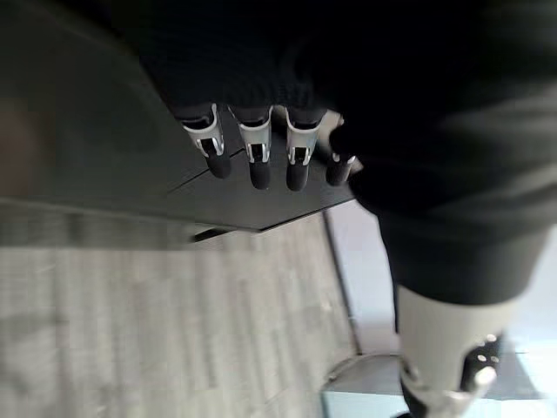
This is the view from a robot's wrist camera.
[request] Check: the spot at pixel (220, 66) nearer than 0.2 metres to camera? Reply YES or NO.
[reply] YES
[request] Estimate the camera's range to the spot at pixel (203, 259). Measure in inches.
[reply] ~40.1 inches
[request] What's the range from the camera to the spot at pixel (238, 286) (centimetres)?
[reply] ~113.0 centimetres
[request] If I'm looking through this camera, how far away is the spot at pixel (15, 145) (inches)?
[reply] ~7.9 inches
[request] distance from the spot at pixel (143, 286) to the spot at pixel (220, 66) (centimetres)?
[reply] ~87.0 centimetres
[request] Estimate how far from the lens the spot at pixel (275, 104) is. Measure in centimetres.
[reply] ~7.9 centimetres
